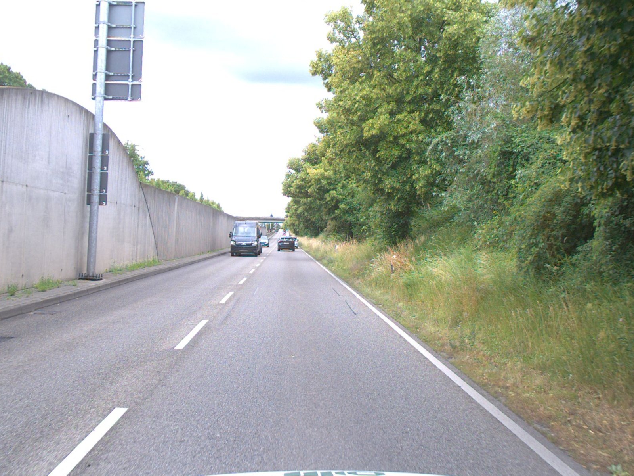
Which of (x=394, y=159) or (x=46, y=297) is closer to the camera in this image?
(x=46, y=297)

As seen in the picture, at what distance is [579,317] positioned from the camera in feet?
28.1

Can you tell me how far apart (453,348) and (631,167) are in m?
3.47

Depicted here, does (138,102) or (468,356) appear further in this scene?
(138,102)

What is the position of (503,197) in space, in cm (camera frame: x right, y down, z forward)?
(448, -92, 1548)

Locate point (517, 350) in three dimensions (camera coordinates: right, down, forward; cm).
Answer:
(255, 137, 823)

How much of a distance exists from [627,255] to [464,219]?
8.75m

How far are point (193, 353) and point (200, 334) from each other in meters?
1.45

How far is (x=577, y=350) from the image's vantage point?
7560mm

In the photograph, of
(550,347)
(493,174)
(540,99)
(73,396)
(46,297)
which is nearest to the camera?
(73,396)

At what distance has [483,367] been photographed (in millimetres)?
7700

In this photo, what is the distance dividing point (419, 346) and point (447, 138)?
33.8ft

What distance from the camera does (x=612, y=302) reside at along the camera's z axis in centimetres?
791

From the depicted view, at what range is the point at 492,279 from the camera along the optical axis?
11099 millimetres

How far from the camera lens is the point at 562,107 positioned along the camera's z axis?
667 centimetres

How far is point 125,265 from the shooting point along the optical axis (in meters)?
23.3

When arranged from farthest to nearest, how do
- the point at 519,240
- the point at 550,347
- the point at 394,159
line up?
the point at 394,159
the point at 519,240
the point at 550,347

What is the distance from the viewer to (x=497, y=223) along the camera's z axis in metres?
15.8

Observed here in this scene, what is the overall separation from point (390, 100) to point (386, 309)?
10336mm

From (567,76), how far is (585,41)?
1.86ft

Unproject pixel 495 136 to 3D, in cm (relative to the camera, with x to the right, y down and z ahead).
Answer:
(419, -228, 1517)

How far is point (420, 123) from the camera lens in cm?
2140

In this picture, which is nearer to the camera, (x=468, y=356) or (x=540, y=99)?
(x=540, y=99)
